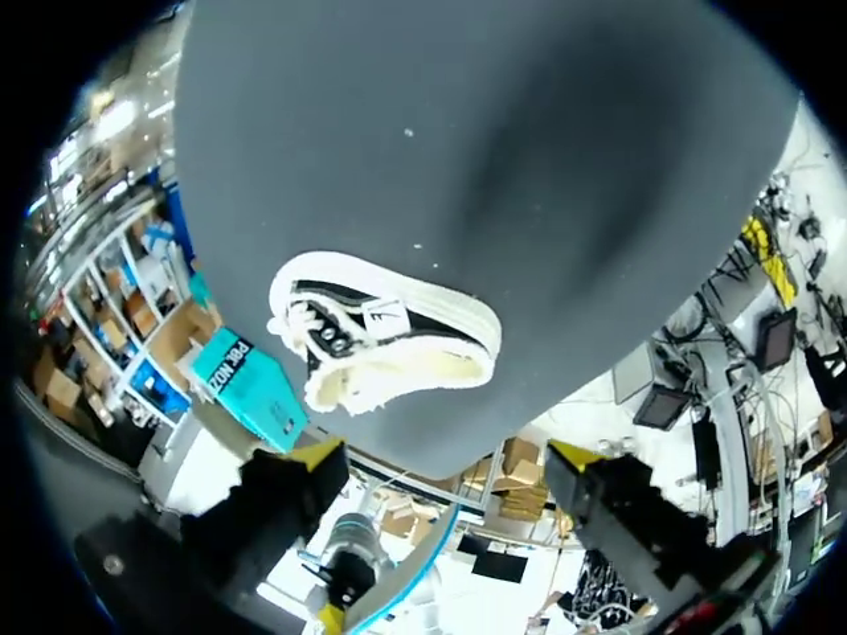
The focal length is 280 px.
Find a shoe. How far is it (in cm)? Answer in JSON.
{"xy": [385, 347], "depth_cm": 20.6}
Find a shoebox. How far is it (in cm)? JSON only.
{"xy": [253, 389], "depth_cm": 48.9}
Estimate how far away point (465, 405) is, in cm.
37.7
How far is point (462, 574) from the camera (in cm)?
234.3
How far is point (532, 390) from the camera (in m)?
0.306
